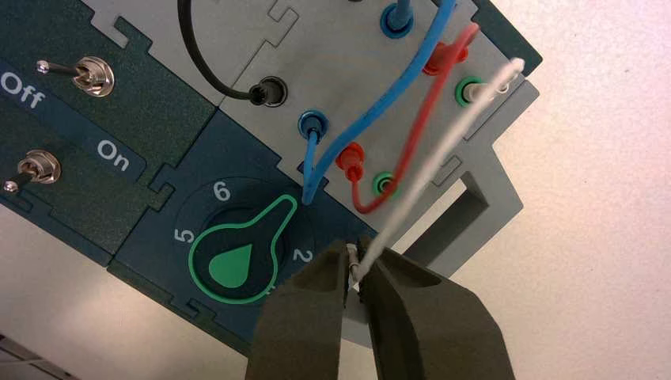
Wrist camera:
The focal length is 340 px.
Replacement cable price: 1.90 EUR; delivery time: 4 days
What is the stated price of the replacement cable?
1.90 EUR
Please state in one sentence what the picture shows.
The picture shows a gripper holding a whitish cable over a panel fitted with switches, a dial and colourful plugged-in cables.
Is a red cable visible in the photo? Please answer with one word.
Yes
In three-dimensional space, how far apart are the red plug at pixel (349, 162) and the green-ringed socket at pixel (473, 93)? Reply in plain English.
The real-world distance between the red plug at pixel (349, 162) and the green-ringed socket at pixel (473, 93) is approximately 0.063 metres.
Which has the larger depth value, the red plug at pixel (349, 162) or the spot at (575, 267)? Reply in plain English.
Given the red plug at pixel (349, 162) and the spot at (575, 267), the farther one from the lens is the spot at (575, 267).
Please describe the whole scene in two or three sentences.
A grey and dark panel with toggle switches, a green-outlined dial and coloured sockets lies on a pale surface. Black, blue and red cables are plugged into the panel. Dark gripper jaws at the bottom of the view hold a whitish cable.
